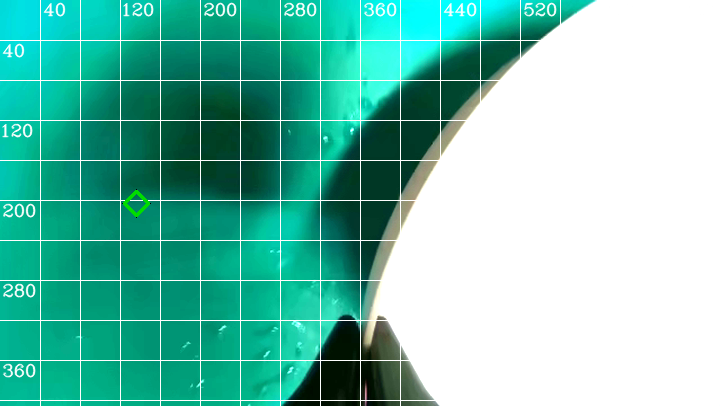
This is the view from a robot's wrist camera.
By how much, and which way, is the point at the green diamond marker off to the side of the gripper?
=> Looks like 73 mm left.
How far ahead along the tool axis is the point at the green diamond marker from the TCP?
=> Approximately 35 mm.
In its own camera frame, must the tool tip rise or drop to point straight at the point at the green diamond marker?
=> Move up in the image.
